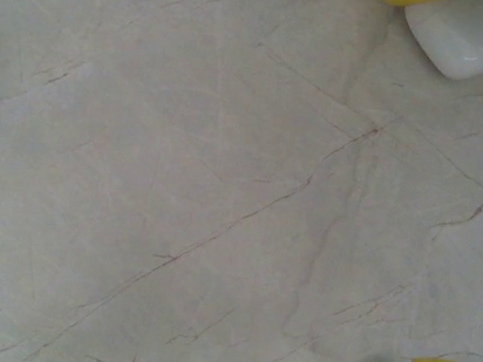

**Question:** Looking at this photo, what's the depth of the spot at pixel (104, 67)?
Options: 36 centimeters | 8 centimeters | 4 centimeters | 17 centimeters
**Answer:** 17 centimeters

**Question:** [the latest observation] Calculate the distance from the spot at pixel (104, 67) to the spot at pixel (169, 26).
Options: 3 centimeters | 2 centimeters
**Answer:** 3 centimeters

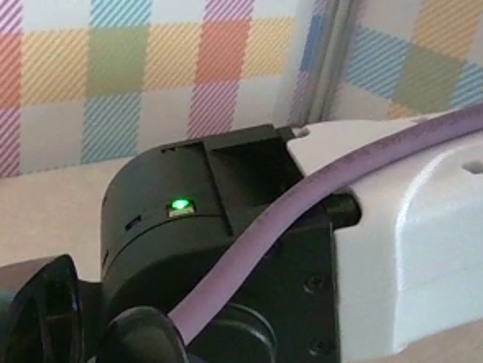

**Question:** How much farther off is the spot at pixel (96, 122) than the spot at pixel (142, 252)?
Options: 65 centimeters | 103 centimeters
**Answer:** 65 centimeters

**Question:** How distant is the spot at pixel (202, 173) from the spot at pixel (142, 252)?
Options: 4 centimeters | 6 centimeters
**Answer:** 4 centimeters

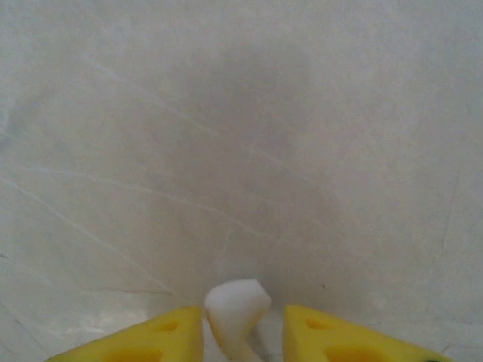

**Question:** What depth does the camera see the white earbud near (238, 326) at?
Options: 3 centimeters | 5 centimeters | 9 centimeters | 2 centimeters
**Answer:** 9 centimeters

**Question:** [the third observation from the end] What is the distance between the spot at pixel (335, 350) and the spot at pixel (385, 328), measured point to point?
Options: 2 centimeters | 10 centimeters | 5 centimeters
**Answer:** 2 centimeters

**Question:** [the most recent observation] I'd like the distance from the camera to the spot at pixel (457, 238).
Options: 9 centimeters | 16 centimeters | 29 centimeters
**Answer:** 9 centimeters

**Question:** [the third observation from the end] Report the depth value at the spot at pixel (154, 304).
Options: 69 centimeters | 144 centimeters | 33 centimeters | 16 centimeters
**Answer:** 16 centimeters

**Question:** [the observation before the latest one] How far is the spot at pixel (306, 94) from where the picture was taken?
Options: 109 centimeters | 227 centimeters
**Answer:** 109 centimeters

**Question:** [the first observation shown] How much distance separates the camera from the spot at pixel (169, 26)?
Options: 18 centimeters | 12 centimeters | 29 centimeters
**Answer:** 18 centimeters

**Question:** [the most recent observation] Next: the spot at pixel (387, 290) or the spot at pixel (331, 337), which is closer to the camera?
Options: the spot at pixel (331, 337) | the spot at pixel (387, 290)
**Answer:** the spot at pixel (331, 337)

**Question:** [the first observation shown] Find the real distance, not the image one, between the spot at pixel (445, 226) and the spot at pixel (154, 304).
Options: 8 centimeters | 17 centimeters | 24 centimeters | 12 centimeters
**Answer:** 12 centimeters

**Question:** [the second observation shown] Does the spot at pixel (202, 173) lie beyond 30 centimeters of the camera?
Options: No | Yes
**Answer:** No

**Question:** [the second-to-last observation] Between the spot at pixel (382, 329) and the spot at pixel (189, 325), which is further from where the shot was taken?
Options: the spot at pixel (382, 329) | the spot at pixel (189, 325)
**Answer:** the spot at pixel (382, 329)

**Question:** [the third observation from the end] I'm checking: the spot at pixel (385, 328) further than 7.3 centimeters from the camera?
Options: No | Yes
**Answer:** Yes

